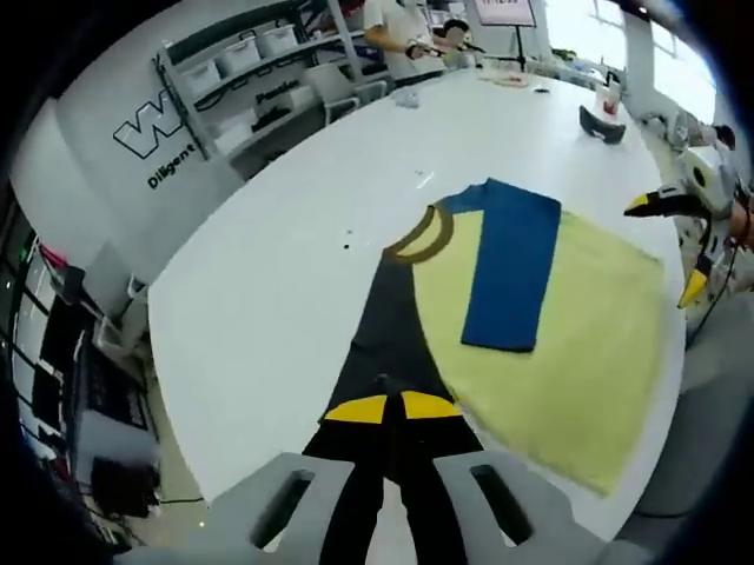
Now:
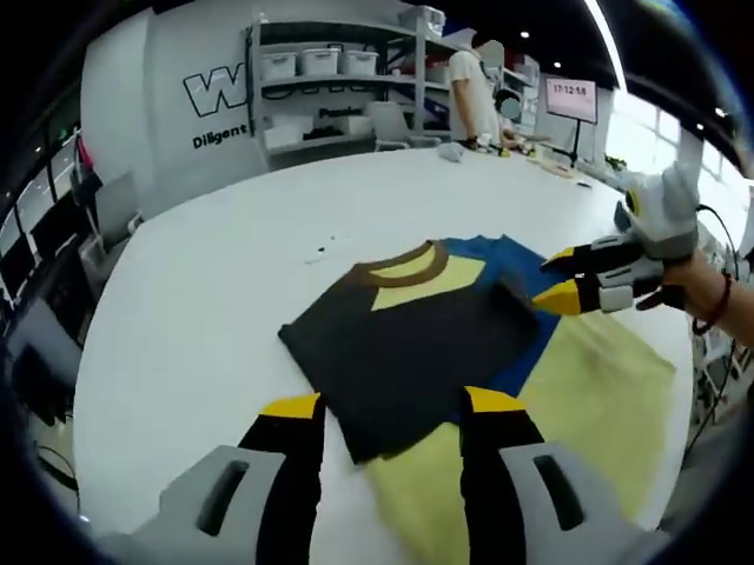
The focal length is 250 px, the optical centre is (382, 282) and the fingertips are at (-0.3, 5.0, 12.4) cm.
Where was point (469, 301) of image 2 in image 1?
[484, 252]
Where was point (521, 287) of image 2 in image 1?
[521, 224]
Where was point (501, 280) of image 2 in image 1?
[503, 224]
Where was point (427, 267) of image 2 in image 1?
[440, 232]
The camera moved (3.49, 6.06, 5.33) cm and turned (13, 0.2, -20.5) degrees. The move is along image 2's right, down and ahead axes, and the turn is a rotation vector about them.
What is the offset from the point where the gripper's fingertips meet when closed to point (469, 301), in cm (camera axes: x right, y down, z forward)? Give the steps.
In image 1: (484, 252)
Lens distortion: small
Without the rotation = (484, 252) rotated by (-13, -0.2, 20.5) degrees = (478, 346)
Parallax in y = 346 - 301 = 45 px
Pixels from centre = 346 - 282 = 64 px
Depth = (focal length * move down - pixels from centre * move ahead) / parallax = (250 * 6.06 - 64 * 5.33) / 45 = (1515 - 341.12) / 45 = 1173.88 / 45 = 26.1 cm
Right of the camera: about 9.5 cm
Down from the camera: about 2.1 cm
Offset = (right, down, depth) - fingertips = (9.5, 2.1, 26.1) - (-0.3, 5.0, 12.4) = (9.8, -2.9, 13.7) cm
Would the fingertips close on that exact spot? no
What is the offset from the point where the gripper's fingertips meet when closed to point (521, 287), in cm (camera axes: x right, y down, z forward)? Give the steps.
In image 1: (521, 224)
Lens distortion: significant, but it mostly cancels in the depth
Without the rotation = (521, 224) rotated by (-13, -0.2, 20.5) degrees = (521, 332)
Parallax in y = 332 - 287 = 45 px
Pixels from centre = 332 - 282 = 50 px
Depth = (focal length * move down - pixels from centre * move ahead) / parallax = (250 * 6.06 - 50 * 5.33) / 45 = (1515 - 266.5) / 45 = 1248.5 / 45 = 27.7 cm
Right of the camera: about 17.2 cm
Down from the camera: about 0.7 cm
Offset = (right, down, depth) - fingertips = (17.2, 0.7, 27.7) - (-0.3, 5.0, 12.4) = (17.5, -4.3, 15.3) cm
Would the fingertips close on that exact spot? no
